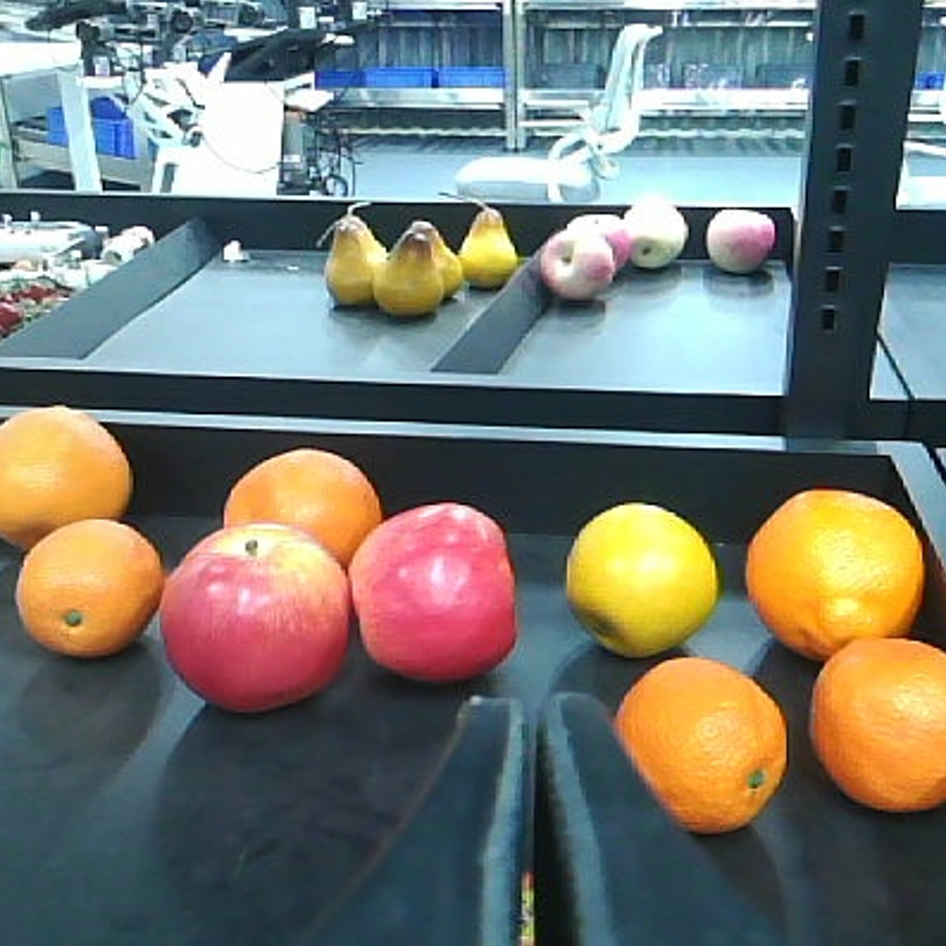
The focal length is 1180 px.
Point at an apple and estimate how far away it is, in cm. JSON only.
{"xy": [256, 599], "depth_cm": 56.9}
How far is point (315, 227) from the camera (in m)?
1.536
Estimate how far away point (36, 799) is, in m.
0.544
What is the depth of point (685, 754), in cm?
49.2
